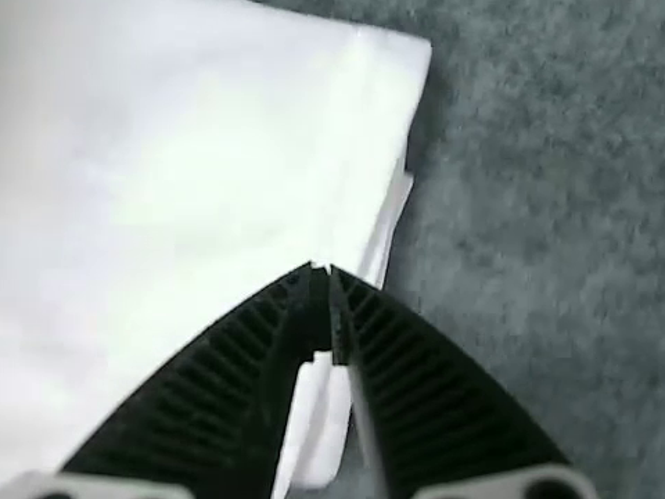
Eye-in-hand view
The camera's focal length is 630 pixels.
**How far back from the lens is the spot at pixel 527,337?**
7 inches.

**Looking at this photo, what's the depth of the spot at pixel 582,388?**
8 inches.

**Check whether the distance from the camera to the spot at pixel 610,118 exceeds 20 inches. (yes/no)**
No.

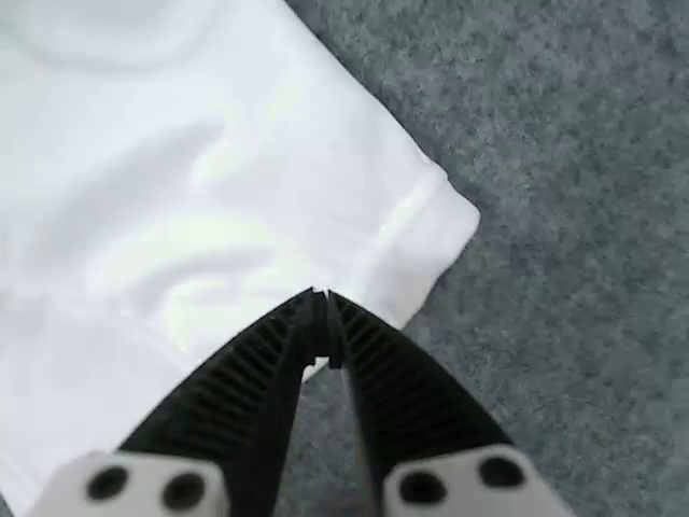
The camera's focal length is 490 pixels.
**How far back from the lens is the spot at pixel 503,424?**
9 inches.

**Looking at this photo, what's the depth of the spot at pixel 262,185?**
7 inches.

**Check whether the distance from the camera to the spot at pixel 140,455 exceeds 4 inches. (yes/no)**
No.

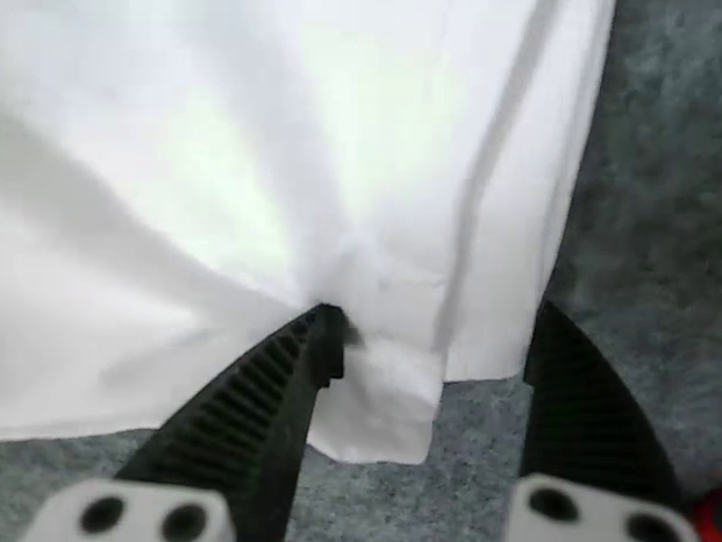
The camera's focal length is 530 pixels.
**How far back from the lens is the spot at pixel 6,154?**
5 inches.

**Looking at this photo, what's the depth of the spot at pixel 621,81?**
4 inches.

**Check whether the distance from the camera to the spot at pixel 150,184 exceeds 3 inches. (yes/no)**
Yes.

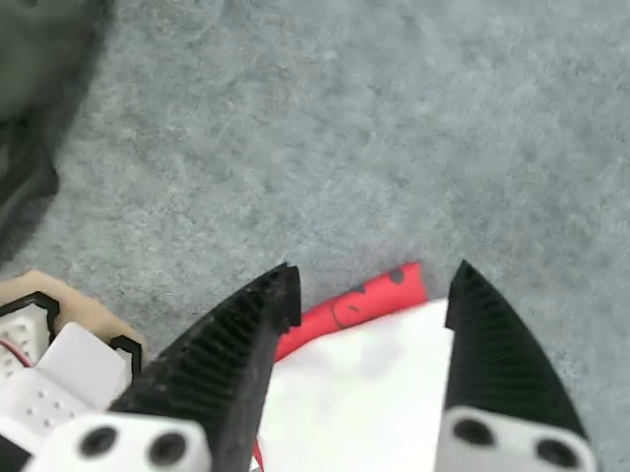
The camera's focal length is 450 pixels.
**How far back from the lens is the spot at pixel 488,437?**
3 inches.

**Looking at this photo, what's the depth of the spot at pixel 591,53?**
10 inches.

**Check whether the distance from the camera to the spot at pixel 375,87 exceeds 3.9 inches. (yes/no)**
Yes.

